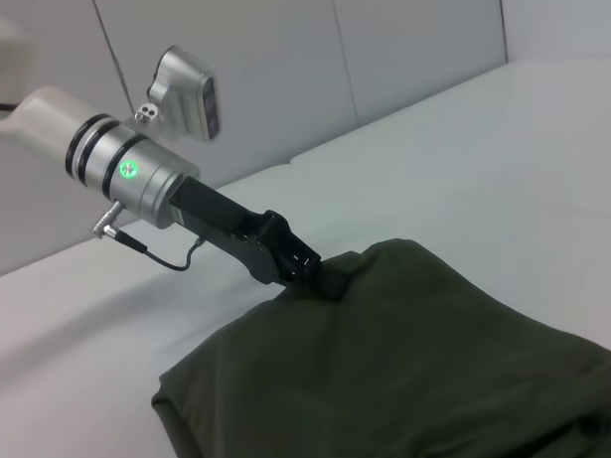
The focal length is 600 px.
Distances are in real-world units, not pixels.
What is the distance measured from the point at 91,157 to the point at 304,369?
243 millimetres

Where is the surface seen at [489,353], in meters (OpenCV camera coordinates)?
(0.121, 0.082, 0.396)

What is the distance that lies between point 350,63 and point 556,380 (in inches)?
32.18

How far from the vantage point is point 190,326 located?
554mm

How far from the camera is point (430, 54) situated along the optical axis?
1156 millimetres

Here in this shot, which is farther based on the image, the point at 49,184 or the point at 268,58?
the point at 268,58

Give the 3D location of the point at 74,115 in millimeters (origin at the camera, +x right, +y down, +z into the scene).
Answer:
(-190, -93, 502)

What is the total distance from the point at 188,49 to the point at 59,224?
0.320 metres

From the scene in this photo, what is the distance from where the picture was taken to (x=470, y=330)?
425 mm

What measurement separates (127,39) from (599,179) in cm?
64.7

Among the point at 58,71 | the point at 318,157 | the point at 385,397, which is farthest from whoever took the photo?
the point at 318,157

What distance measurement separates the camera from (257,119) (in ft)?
3.273

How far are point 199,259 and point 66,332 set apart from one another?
163 millimetres

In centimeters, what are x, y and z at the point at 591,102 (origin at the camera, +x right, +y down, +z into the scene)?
(40.9, -18.0, 86.2)

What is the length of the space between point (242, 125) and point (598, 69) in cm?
60.8

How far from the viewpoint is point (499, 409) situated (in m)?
0.341

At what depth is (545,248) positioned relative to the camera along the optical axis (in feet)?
1.668

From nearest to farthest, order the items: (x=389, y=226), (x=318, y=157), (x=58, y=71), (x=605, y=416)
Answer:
(x=605, y=416) → (x=389, y=226) → (x=58, y=71) → (x=318, y=157)

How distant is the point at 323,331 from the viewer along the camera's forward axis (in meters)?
0.459

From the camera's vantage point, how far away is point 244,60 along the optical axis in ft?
3.171

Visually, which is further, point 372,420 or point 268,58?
point 268,58

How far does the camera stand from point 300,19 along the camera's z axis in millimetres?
1003

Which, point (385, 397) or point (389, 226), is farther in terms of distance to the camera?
point (389, 226)
